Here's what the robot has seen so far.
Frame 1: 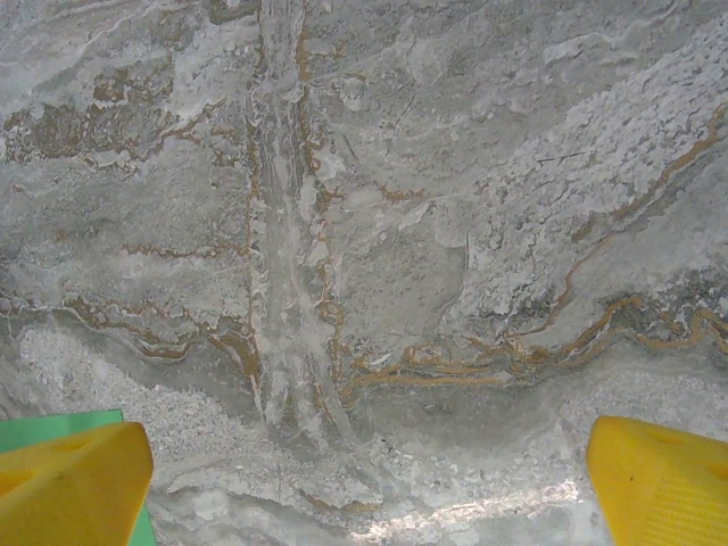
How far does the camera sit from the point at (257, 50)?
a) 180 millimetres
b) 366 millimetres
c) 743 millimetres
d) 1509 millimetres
a
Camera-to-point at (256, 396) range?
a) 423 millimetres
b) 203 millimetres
b
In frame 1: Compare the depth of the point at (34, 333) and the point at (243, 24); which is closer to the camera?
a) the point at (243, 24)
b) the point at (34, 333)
a
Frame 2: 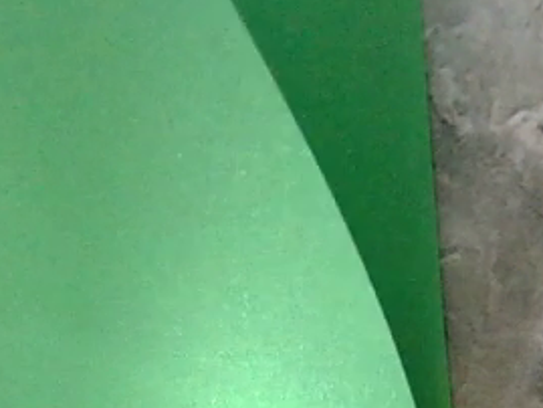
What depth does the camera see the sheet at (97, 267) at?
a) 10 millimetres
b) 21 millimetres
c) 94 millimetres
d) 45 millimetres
c
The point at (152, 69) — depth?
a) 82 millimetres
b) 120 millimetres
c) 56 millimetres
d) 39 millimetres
a
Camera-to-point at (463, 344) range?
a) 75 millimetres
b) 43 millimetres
a
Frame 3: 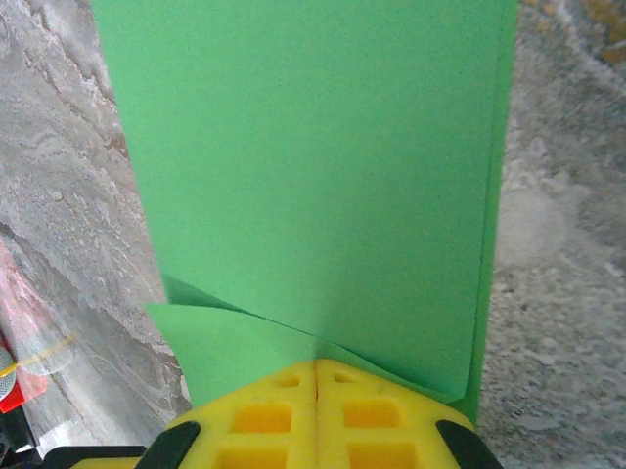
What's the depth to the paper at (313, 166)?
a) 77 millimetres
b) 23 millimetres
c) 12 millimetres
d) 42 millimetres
a
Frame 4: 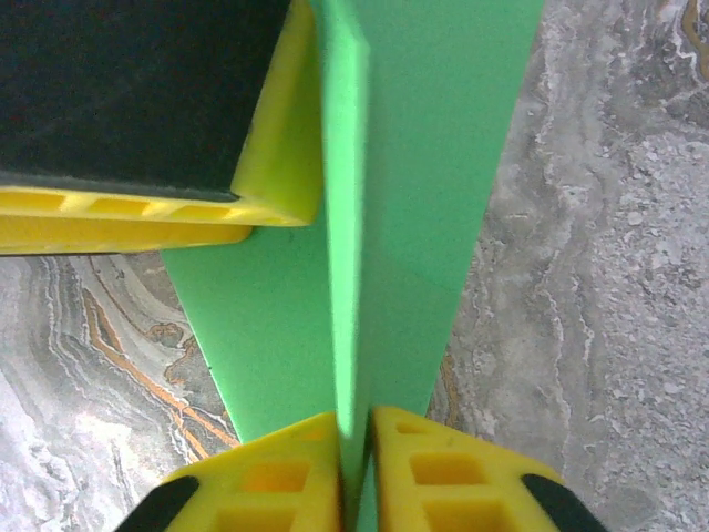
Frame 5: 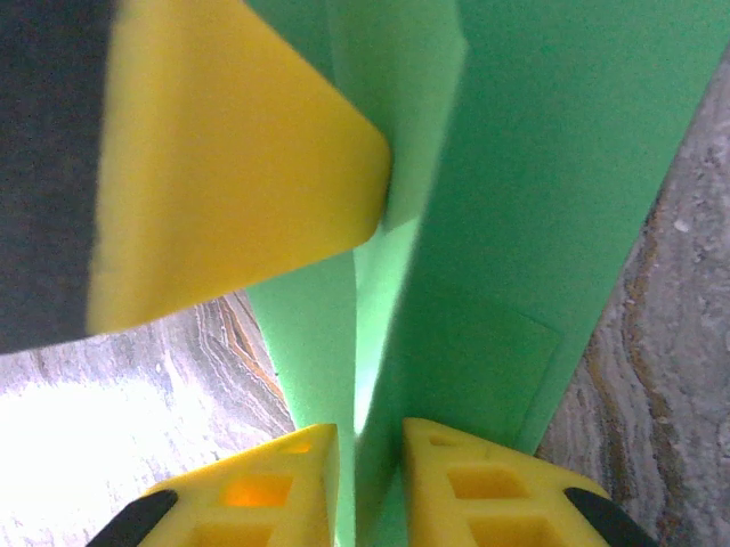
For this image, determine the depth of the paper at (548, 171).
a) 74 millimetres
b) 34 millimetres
a
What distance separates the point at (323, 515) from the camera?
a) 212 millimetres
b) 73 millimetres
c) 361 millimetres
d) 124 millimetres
b
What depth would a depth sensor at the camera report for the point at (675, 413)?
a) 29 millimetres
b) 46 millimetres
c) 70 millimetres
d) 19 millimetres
c
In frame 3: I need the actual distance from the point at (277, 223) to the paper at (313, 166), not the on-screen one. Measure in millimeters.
18 millimetres.
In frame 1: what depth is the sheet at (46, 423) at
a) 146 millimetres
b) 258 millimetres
b
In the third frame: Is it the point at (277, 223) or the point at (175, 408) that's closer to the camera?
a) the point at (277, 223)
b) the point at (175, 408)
a
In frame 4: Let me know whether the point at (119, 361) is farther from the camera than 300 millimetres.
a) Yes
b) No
b
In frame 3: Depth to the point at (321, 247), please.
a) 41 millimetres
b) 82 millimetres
b
